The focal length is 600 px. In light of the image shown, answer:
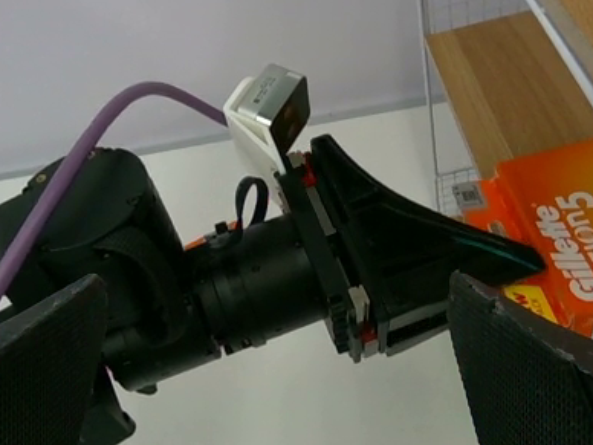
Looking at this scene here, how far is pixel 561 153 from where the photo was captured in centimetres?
32.4

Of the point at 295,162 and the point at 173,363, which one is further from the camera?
the point at 295,162

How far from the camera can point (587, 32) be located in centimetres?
17.4

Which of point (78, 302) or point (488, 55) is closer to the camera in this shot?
point (78, 302)

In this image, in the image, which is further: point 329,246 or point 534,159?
point 534,159

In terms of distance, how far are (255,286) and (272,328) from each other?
24 millimetres

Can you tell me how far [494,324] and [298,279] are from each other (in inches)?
6.35

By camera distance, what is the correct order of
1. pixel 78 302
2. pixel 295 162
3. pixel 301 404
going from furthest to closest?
pixel 301 404, pixel 295 162, pixel 78 302

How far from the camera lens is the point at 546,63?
40.7cm

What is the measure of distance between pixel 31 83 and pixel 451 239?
2.305ft

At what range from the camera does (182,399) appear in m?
0.60

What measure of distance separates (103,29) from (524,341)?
735 mm

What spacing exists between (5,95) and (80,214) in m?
0.69

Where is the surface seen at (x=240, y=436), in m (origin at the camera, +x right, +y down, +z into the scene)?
(-0.052, 0.200, 0.561)

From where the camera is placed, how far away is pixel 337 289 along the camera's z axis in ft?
0.85

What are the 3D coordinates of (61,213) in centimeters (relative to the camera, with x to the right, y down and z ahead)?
(-9.1, -0.4, 22.8)

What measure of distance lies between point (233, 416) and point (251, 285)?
343 mm

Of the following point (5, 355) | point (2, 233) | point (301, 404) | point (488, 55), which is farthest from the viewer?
point (301, 404)

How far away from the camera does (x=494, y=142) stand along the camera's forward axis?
1.222 feet

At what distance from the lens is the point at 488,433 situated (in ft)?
0.40

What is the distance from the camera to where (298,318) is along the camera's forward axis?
285 millimetres

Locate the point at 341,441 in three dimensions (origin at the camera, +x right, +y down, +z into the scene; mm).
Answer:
(40, 194, 537)

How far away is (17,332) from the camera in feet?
0.34
